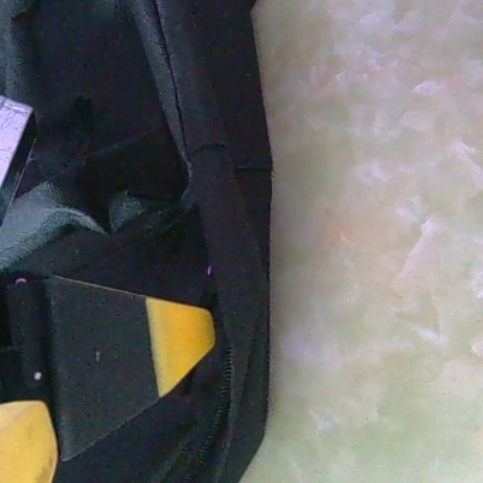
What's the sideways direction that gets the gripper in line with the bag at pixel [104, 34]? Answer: Left.
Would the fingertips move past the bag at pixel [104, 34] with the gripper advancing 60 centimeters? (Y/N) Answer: Y.
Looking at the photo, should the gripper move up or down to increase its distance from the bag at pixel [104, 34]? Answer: Down.
